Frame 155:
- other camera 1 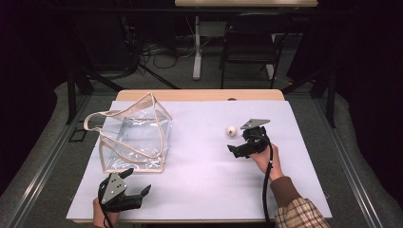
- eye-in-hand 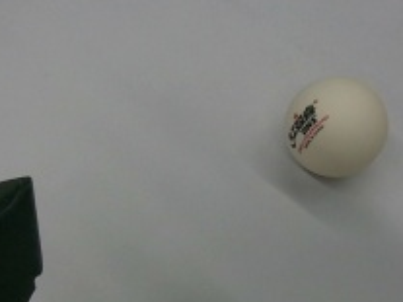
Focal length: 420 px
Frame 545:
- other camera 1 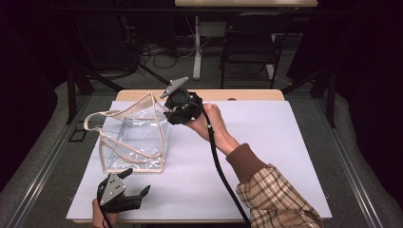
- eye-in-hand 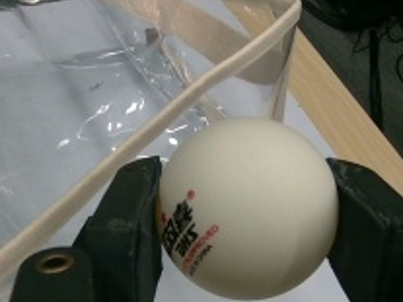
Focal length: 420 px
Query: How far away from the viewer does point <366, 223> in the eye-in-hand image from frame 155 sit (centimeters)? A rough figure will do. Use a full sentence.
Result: The range from the camera to point <366, 223> in the eye-in-hand image from frame 155 is 17 cm.
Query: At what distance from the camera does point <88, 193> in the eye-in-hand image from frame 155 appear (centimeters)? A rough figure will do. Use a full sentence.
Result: Point <88, 193> in the eye-in-hand image from frame 155 lies at roughly 17 cm from the camera.
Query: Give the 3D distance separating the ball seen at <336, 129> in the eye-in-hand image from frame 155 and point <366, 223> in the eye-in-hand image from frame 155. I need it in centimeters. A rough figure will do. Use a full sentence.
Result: The direct distance between the ball seen at <336, 129> in the eye-in-hand image from frame 155 and point <366, 223> in the eye-in-hand image from frame 155 works out to 4 cm.
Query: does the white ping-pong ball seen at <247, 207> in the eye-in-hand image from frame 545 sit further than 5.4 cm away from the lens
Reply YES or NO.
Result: YES
